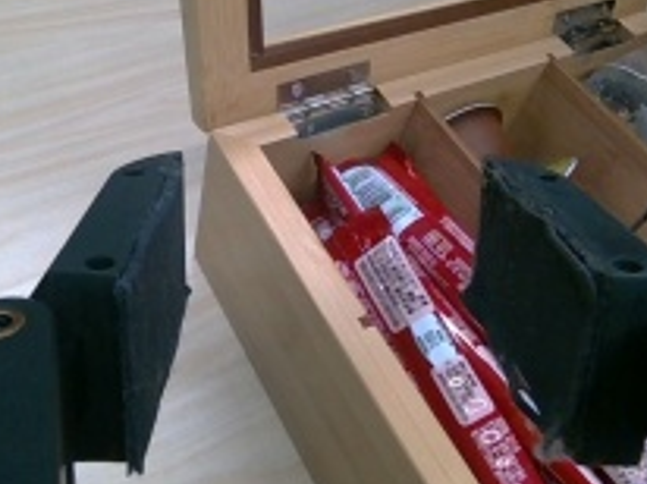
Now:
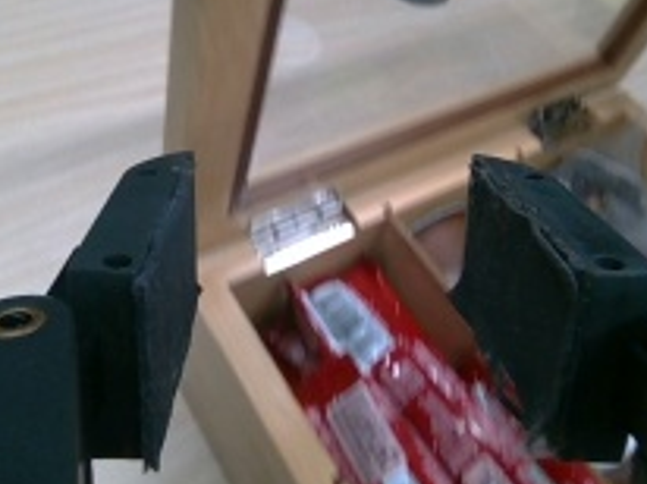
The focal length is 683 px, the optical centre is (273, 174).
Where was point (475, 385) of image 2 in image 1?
hidden
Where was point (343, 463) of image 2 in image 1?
[371, 307]
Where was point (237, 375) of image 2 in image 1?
[267, 224]
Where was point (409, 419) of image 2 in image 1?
[437, 281]
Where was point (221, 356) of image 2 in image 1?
[252, 210]
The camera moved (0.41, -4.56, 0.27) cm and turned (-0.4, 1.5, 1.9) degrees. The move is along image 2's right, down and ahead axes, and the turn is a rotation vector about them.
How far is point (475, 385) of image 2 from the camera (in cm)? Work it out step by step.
Match in image 1: hidden, so can't triangulate
Estimated depth ≈ 21.5 cm
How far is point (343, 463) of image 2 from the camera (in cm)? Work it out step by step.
Match in image 1: (371, 307)
Lens distortion: small
With the camera's turn undone = (371, 307) rotated by (0.4, -1.5, -1.9) degrees = (357, 299)
Parallax in y = 299 - 463 = -164 px
Pixels from centre = 299 - 174 = 125 px
Depth = (focal length · move down - pixels from centre · move ahead) / parallax = (683 · (-4.56) - 125 · 0.27) / (-164) = (-3114.48 - 33.75) / (-164) = -3148.23 / (-164) = 19.2 cm
